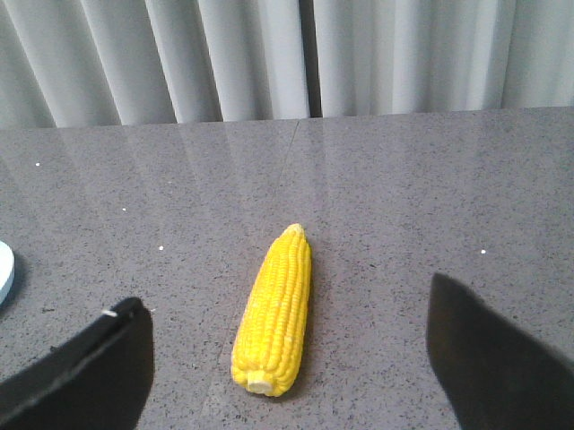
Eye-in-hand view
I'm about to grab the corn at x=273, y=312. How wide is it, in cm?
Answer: roughly 5 centimetres
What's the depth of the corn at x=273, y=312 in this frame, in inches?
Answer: The corn at x=273, y=312 sits about 13 inches away.
